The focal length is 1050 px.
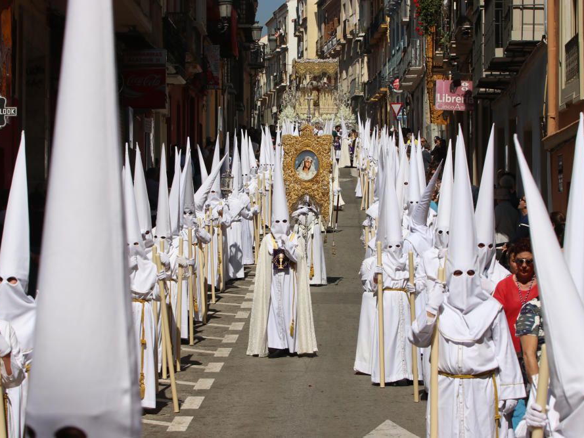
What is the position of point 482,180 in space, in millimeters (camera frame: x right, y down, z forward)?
(1438, -288, 7905)

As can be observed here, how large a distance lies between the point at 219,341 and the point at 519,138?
10.2 metres

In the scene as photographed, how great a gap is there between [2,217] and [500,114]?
17.1 metres

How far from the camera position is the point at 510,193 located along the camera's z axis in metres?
14.2

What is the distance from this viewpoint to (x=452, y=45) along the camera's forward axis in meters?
30.2

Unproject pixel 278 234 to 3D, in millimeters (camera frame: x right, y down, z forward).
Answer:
(-182, 199, 13806)

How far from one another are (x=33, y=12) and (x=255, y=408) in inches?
386

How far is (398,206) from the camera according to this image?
39.5ft

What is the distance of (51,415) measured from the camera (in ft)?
8.47

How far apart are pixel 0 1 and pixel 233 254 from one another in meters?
8.59

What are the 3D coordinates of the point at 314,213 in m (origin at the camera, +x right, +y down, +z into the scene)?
(0.45, -0.12, 20.51)

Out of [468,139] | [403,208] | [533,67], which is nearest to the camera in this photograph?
[403,208]

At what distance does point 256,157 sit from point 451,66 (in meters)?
8.58

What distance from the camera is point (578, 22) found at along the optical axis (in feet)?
52.0

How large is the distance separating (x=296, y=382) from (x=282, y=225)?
8.65 feet

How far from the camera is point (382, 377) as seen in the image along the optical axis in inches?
452

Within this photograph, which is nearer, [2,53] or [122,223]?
[122,223]

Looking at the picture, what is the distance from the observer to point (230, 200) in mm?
21634

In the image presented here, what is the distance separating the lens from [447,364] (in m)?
7.31

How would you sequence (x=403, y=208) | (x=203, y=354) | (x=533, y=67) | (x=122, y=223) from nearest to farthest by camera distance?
(x=122, y=223), (x=203, y=354), (x=403, y=208), (x=533, y=67)

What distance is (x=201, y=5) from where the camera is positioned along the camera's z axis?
41.5 m

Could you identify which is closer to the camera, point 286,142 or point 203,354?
point 203,354

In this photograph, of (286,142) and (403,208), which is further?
(286,142)
